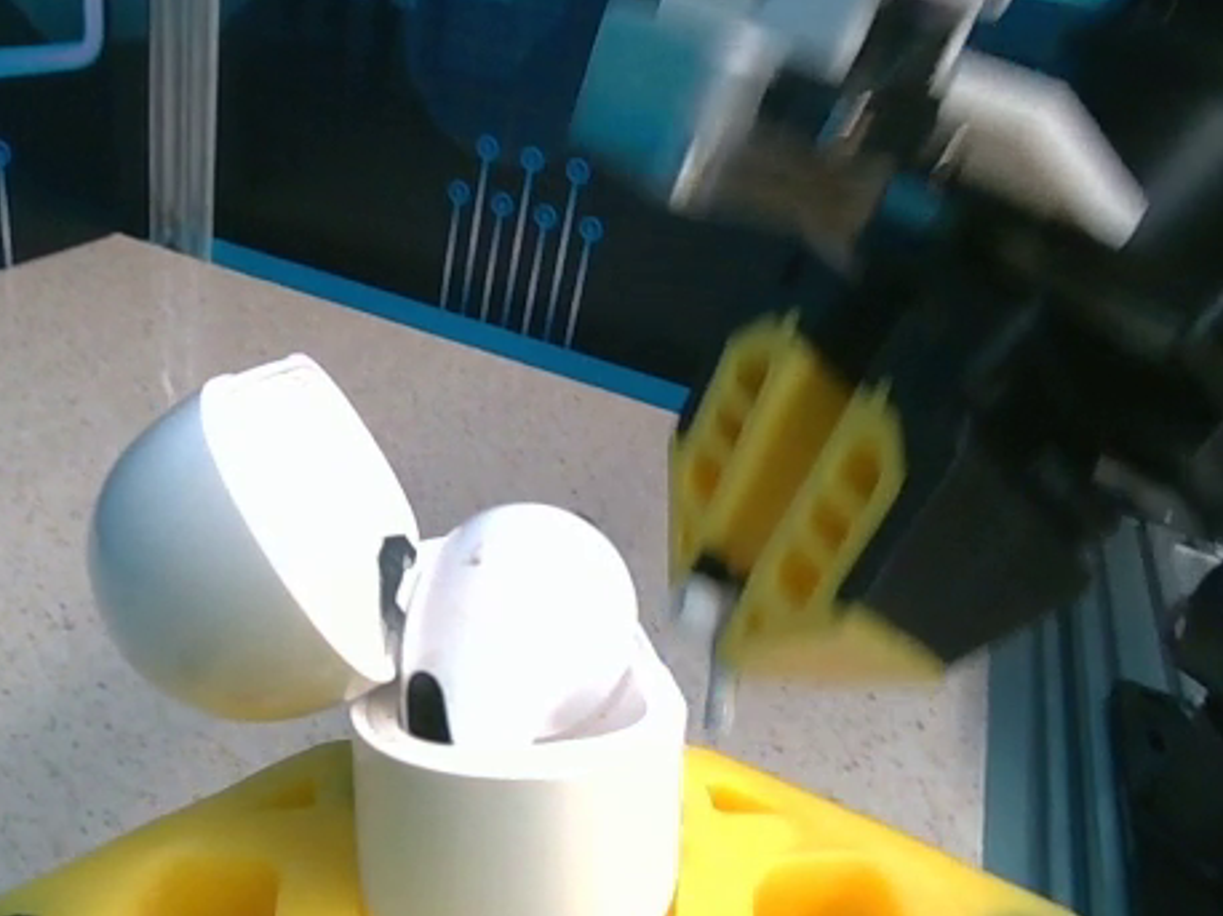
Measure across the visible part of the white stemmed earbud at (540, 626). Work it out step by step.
Actual size ≈ 1.5 cm
Endpoints: (404, 626), (636, 626)
Apparent size = 636 − 404 = 232 px
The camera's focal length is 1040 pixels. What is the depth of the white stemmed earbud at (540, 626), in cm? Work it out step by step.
Distance from the camera = focal length × actual size ÷ apparent size = 1040 × 1.5 ÷ 232 = 6.7 cm
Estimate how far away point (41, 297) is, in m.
0.73
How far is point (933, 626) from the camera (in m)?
0.19
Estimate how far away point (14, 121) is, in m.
0.74
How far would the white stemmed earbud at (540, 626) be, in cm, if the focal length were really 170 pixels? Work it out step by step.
Distance from the camera = focal length × actual size ÷ apparent size = 170 × 1.5 ÷ 232 = 1.1 cm
